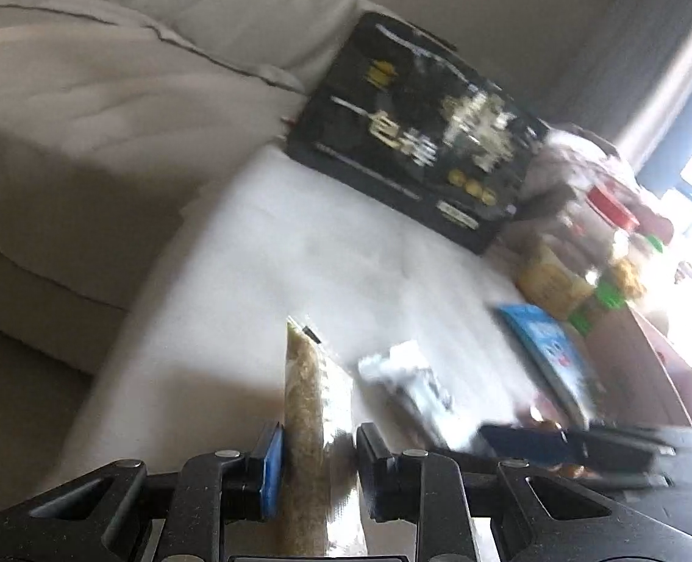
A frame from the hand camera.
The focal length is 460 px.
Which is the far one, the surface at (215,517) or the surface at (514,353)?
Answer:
the surface at (514,353)
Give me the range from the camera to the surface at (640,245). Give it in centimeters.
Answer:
about 46.2 cm
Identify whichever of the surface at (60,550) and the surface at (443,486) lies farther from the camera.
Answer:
the surface at (443,486)
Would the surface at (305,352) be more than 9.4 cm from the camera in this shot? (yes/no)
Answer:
yes
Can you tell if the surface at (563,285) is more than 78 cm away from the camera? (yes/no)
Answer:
no
